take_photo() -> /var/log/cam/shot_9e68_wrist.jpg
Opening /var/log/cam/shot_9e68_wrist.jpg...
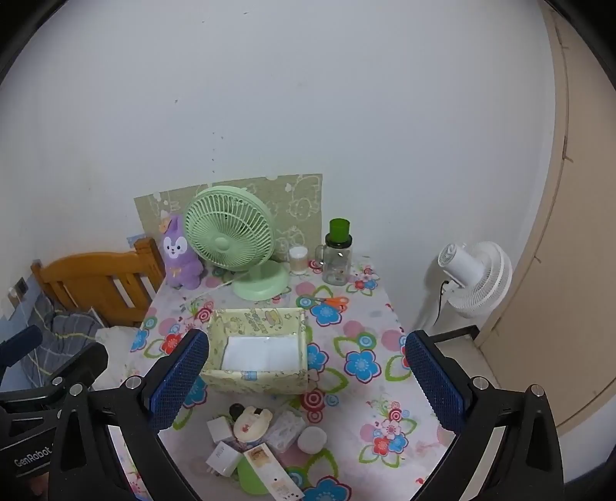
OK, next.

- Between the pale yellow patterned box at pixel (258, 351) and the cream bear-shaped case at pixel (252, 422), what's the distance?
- 175 millimeters
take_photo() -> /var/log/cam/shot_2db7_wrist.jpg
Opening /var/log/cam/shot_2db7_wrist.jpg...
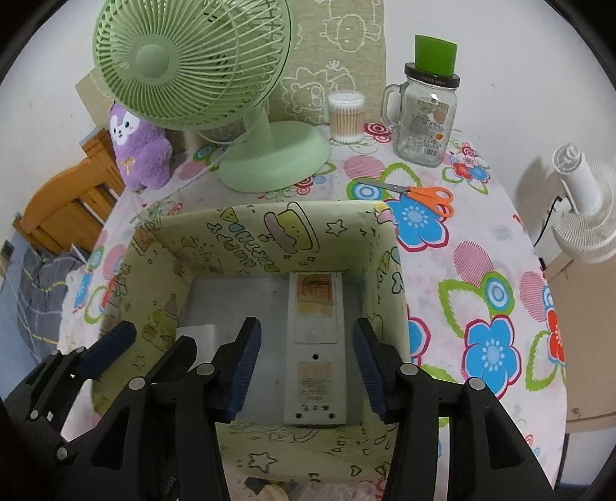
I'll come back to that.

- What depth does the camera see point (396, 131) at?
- 287 millimeters
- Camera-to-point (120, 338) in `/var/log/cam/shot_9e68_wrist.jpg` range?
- 568 millimeters
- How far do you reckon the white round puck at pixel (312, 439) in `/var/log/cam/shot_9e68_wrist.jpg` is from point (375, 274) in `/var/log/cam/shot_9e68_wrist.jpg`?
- 517 millimeters
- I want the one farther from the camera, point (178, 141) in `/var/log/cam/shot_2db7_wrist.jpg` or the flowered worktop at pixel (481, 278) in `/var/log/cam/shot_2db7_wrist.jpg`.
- Point (178, 141) in `/var/log/cam/shot_2db7_wrist.jpg`
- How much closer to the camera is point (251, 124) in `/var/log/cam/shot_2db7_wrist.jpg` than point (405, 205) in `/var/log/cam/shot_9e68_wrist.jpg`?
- 436 millimeters
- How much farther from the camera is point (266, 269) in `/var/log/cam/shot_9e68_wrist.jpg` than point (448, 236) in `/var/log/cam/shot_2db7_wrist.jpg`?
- 484 millimeters
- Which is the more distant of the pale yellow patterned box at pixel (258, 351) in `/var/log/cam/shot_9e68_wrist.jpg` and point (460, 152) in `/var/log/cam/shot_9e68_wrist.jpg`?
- Point (460, 152) in `/var/log/cam/shot_9e68_wrist.jpg`
